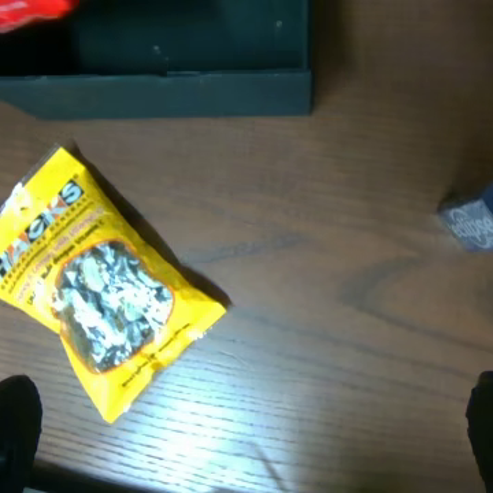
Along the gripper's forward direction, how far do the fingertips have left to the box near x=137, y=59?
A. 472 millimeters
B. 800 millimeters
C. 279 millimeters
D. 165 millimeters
C
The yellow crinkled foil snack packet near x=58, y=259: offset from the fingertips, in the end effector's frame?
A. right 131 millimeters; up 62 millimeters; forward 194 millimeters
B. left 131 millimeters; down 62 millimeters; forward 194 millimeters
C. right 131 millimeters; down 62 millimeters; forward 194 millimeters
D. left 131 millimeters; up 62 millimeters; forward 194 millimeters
B
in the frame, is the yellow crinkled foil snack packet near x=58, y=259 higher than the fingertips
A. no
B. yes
B
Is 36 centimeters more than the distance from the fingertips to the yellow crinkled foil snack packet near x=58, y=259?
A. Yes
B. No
A
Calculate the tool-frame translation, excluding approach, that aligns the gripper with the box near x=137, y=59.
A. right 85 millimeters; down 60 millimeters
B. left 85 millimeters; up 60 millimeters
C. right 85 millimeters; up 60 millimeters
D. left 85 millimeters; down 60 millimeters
B
